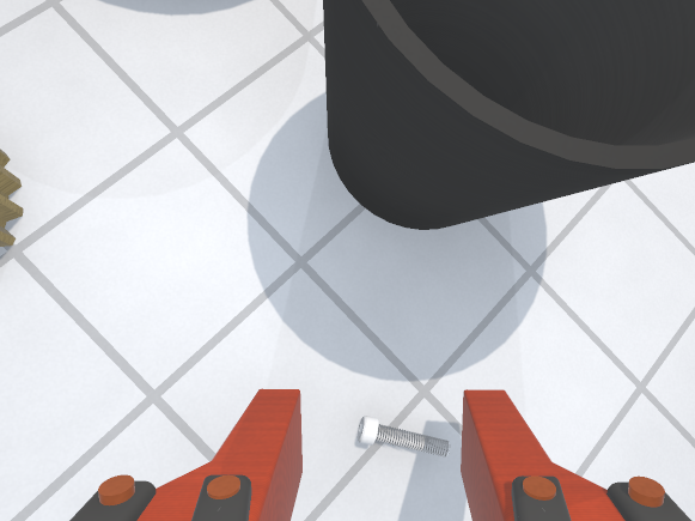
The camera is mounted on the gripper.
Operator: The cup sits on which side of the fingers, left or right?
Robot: right
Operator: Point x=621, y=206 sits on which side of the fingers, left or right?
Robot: right
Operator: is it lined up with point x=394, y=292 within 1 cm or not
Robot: No
